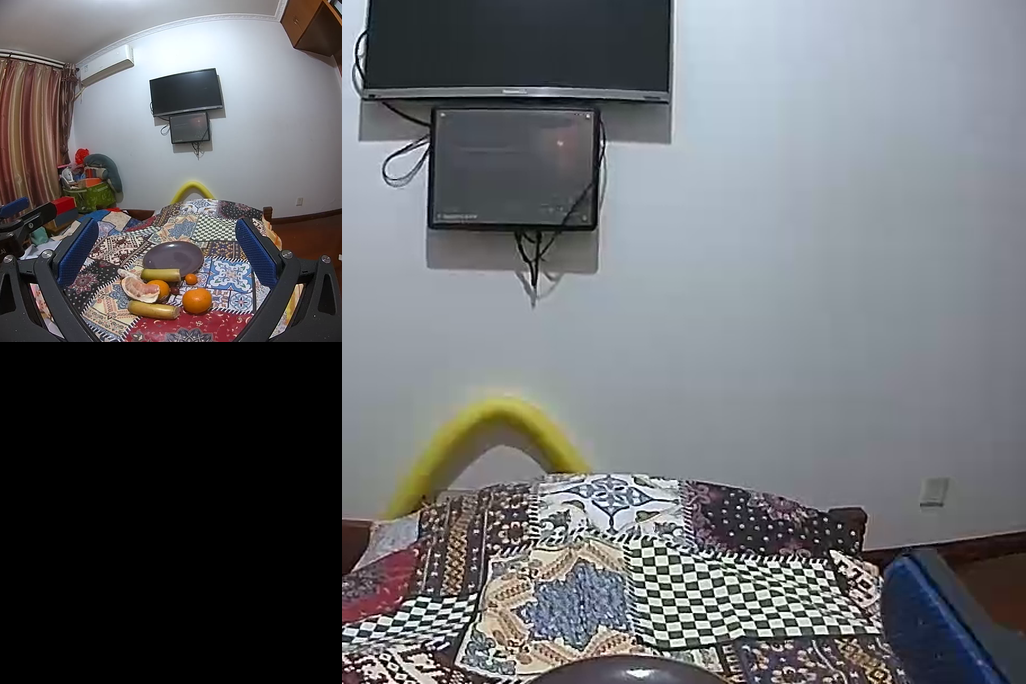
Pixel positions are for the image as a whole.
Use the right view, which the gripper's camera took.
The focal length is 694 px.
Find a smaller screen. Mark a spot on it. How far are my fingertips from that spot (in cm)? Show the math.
Where the fingertips would meet: pixel (596, 538), depth ≈ 13.1 cm
Smaller screen: pixel (516, 168), depth ≈ 154.0 cm
Ahead = object depth − fingertip depth = 154.0 − 13.1 = 140.9 cm
Right of the fingertips ≈ -18.7 cm
Down from the fingertips ≈ -46.7 cm
Straight-line distance = √(ahead² + right² + down²) = √(140.9² + (-18.7)² + (-46.7)²) = 149.6 cm
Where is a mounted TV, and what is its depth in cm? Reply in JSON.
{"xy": [517, 14], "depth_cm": 148.0}
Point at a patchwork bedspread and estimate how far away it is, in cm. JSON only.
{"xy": [596, 589], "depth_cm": 69.4}
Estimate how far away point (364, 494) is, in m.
1.714
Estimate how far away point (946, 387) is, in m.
1.807
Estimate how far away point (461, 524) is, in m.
0.881
